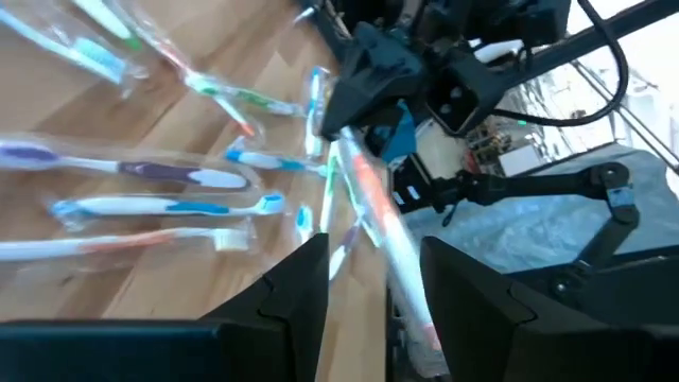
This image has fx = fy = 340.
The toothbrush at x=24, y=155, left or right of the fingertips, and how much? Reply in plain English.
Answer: In the left-right direction, the toothbrush at x=24, y=155 is displaced from the claw by 17.7 centimetres left.
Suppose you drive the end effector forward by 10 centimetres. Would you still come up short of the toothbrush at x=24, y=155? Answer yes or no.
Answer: no
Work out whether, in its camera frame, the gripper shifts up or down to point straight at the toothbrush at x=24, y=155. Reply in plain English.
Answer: To aim directly at the toothbrush at x=24, y=155, the end effector must shift, in its own camera frame, up.
